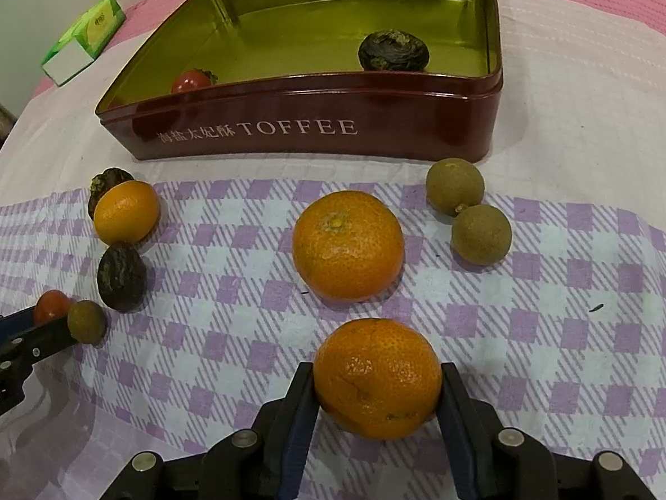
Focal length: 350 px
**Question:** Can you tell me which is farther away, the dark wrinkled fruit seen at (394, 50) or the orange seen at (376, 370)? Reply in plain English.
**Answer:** My answer is the dark wrinkled fruit.

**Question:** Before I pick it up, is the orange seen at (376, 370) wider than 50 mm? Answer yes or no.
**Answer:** no

